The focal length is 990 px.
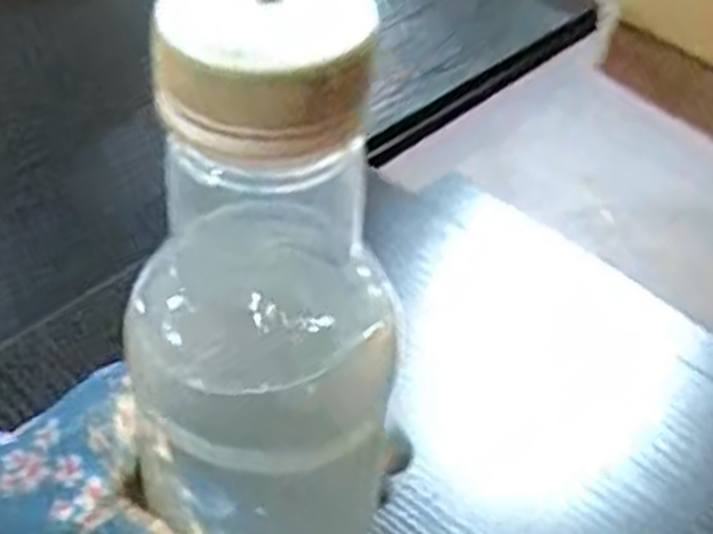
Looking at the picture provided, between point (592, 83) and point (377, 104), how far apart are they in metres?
0.196

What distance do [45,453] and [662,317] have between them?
29.8 cm

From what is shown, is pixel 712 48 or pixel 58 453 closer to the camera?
pixel 58 453

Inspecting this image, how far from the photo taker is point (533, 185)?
71.0 cm

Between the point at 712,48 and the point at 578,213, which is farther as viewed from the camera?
the point at 712,48

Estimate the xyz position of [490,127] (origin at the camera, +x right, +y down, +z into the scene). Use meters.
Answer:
(0.100, -0.104, 0.751)

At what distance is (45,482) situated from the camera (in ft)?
0.857

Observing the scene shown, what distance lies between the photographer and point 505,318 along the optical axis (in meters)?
0.435

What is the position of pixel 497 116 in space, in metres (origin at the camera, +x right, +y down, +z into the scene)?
(0.106, -0.114, 0.763)

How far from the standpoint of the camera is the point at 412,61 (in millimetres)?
793

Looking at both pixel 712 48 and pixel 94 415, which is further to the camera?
pixel 712 48

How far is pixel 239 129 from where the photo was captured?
168mm

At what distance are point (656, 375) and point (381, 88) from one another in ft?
1.198

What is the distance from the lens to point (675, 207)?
727 mm

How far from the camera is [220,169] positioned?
0.608 feet

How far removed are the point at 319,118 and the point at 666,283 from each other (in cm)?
52.4

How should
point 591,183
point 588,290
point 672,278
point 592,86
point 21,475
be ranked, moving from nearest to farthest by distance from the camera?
point 21,475
point 588,290
point 672,278
point 591,183
point 592,86

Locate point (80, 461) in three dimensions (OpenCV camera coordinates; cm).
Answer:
(-7.6, 5.3, 26.6)

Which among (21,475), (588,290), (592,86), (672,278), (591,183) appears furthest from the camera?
(592,86)

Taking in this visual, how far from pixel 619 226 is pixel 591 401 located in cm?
27.0

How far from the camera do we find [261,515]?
237mm

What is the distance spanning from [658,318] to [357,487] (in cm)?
25.1

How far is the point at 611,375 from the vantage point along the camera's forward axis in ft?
1.505
